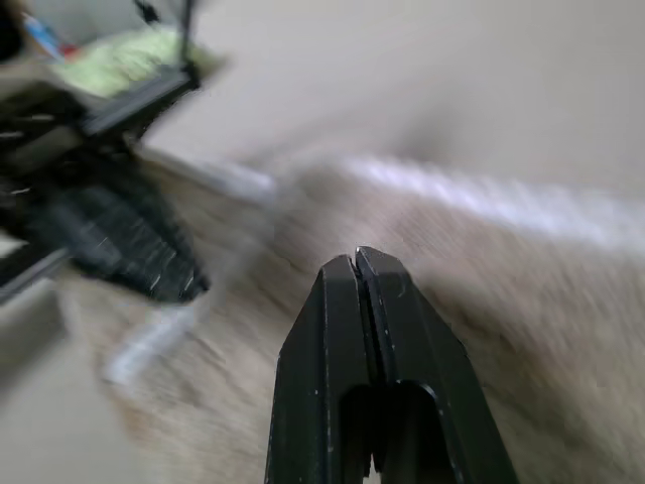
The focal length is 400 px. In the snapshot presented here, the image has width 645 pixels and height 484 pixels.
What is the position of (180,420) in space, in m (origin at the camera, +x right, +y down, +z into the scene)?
(-0.042, 0.056, 0.122)

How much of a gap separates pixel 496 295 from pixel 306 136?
0.15 metres

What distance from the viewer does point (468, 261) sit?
0.390ft

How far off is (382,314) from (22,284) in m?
0.12

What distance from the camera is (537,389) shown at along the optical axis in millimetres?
89

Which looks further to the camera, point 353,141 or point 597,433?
point 353,141

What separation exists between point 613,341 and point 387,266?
0.06m

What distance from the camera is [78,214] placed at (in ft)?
0.37

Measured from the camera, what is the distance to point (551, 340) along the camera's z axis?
0.10m

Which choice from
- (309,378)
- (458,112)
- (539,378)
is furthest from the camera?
(458,112)

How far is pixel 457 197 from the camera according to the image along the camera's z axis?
140mm

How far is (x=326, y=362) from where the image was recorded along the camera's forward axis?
0.06 metres

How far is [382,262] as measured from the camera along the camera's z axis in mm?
84

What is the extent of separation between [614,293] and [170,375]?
0.434 ft

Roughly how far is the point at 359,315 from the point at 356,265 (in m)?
0.02

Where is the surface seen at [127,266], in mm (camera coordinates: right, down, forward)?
(-48, 7, 100)

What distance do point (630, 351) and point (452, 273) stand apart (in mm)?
45

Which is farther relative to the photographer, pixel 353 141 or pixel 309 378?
pixel 353 141

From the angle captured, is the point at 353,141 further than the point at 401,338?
Yes

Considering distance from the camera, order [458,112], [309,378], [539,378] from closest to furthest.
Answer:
1. [309,378]
2. [539,378]
3. [458,112]

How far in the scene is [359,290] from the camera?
78mm

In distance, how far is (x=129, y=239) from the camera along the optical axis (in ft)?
0.34

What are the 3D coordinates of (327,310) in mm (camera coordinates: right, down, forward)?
(2, 12, 70)
